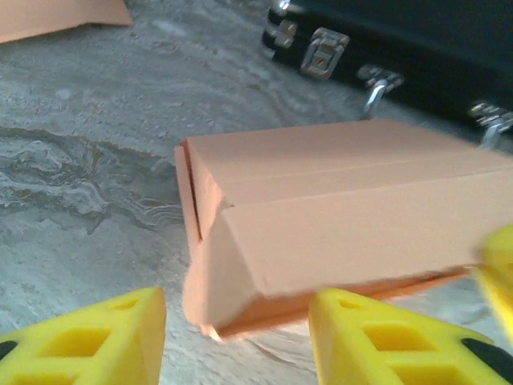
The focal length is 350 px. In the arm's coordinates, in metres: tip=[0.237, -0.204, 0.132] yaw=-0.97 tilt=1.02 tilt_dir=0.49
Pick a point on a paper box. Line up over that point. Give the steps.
Paper box: pixel (379, 209)
Where the gripper would land: (235, 306)
Offset right in the image ≈ 0.047 m
Offset up in the image ≈ 0.032 m
Image right, in the arm's axes = (cos(yaw), sin(yaw)) = (cos(-0.97), sin(-0.97)) = (0.565, -0.825)
Image up, in the arm's axes = (-sin(yaw), cos(yaw)) = (0.825, 0.565)
Move = offset right × image right + offset up × image up = 0.047 × (0.565, -0.825) + 0.032 × (0.825, 0.565) = (0.053, -0.021) m
Goal = tip + move = (0.237, -0.204) + (0.053, -0.021) = (0.290, -0.225) m
Length of the move = √(0.053² + (-0.021)²) = 0.057 m
Already lined up (within 0.02 m)? 0.057 ≥ 0.02, so no
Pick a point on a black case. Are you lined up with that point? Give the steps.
Black case: pixel (422, 26)
Where the gripper would land: (235, 306)
Offset right in the image ≈ 0.148 m
Offset up in the image ≈ 0.215 m
Image right, in the arm's axes = (cos(yaw), sin(yaw)) = (cos(-0.97), sin(-0.97)) = (0.565, -0.825)
Image up, in the arm's axes = (-sin(yaw), cos(yaw)) = (0.825, 0.565)
Move = offset right × image right + offset up × image up = 0.148 × (0.565, -0.825) + 0.215 × (0.825, 0.565) = (0.261, -0.001) m
Goal = tip + move = (0.237, -0.204) + (0.261, -0.001) = (0.498, -0.205) m
Length of the move = √(0.261² + (-0.001)²) = 0.261 m
Lined up (within 0.02 m)? 0.261 ≥ 0.02, so no
